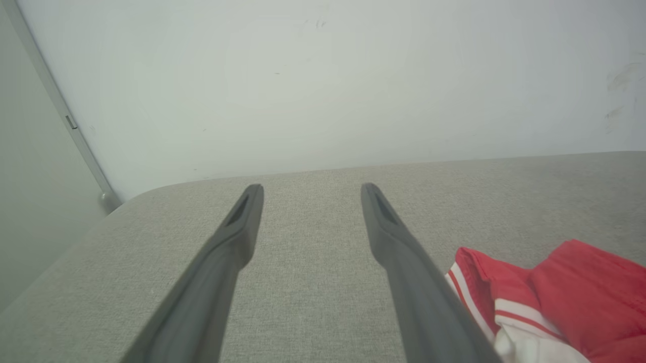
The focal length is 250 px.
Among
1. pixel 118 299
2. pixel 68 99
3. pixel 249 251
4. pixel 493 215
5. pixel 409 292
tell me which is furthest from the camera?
pixel 68 99

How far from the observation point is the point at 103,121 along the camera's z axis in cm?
62.8

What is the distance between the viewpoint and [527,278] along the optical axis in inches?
7.27

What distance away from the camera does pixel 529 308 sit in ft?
0.56

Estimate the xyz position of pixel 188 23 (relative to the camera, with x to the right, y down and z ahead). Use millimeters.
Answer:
(-293, -324, 521)

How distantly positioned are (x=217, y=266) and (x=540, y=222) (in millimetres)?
362

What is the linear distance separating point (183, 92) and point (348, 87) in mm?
399

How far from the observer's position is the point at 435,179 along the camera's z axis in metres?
0.40

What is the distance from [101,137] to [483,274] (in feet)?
2.90

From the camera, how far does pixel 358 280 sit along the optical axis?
9.46 inches

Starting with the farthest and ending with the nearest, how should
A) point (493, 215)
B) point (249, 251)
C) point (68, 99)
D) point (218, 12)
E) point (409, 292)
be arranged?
point (68, 99) → point (218, 12) → point (493, 215) → point (249, 251) → point (409, 292)

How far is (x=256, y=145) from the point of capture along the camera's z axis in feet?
2.15

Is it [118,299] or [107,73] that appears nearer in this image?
[118,299]

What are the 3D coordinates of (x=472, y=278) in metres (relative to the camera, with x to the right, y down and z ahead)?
(0.124, 0.088, 0.201)

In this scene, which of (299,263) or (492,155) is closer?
(299,263)

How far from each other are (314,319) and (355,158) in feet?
1.62

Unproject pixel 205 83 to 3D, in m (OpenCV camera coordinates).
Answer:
(-0.282, -0.213, 0.581)

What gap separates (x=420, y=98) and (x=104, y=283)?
65.4cm

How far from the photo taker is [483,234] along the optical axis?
27.5 centimetres

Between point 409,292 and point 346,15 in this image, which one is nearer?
point 409,292

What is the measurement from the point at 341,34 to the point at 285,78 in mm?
156

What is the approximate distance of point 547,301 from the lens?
0.17m

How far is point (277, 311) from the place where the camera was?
0.22 m
